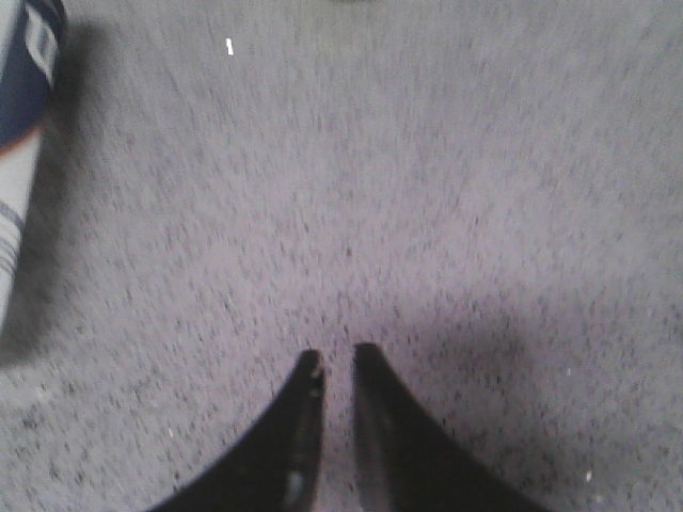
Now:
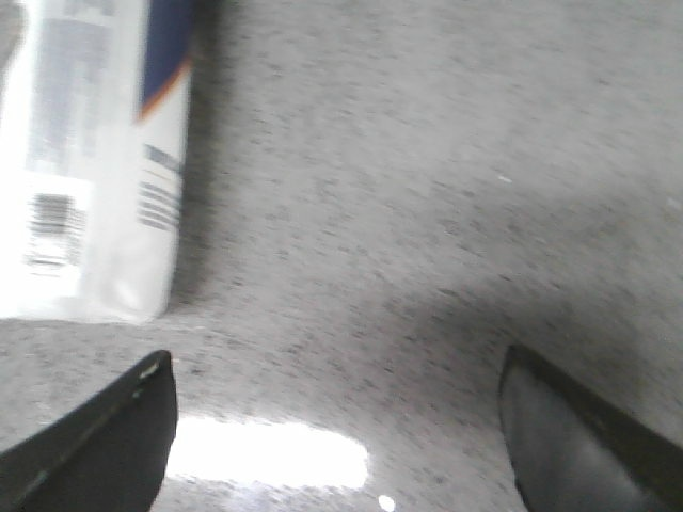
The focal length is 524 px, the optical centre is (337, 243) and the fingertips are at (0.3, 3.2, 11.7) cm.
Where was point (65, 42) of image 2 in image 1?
out of view
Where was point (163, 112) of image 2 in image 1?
[7, 168]
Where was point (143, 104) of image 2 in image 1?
out of view
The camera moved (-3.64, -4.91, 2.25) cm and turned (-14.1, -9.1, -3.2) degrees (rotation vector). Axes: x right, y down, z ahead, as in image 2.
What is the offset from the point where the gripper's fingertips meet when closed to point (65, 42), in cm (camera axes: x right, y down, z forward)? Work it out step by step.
In image 1: out of view, so can't triangulate
Depth ≈ 21.5 cm
Right of the camera ≈ -11.0 cm
Down from the camera ≈ -8.2 cm
From the fingertips = (right, down, depth) - fingertips = (-11.0, -8.2, 21.5) - (0.3, 3.2, 11.7) = (-11.3, -11.4, 9.8) cm
If I closed now, would that point be between the fingertips? no
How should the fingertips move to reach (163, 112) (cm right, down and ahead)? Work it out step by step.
In image 1: (7, 168)
Lens distortion: small
Corrected for the turn = (7, 168) rotated by (14.1, 9.1, 3.2) degrees = (104, 25)
Parallax in y = 25 - 112 = -87 px
Pixels from centre = 25 - 243 = -218 px
Depth = (focal length × move down - pixels from centre × move ahead) / parallax = (524 × (-4.91) - (-218) × 2.25) / (-87) = (-2572.84 - (-490.5)) / (-87) = -2082.34 / (-87) = 23.9 cm
Right of the camera = (x - centre x) × depth / focal length = (163 - 337) × 23.9 / 524 = -7.9 cm
Down from the camera = (y - centre y) × depth / focal length = (112 - 243) × 23.9 / 524 = -6.0 cm
From the fingertips = (right, down, depth) - fingertips = (-7.9, -6.0, 23.9) - (0.3, 3.2, 11.7) = (-8.2, -9.2, 12.2) cm
If I closed now, would that point be between the fingertips? no
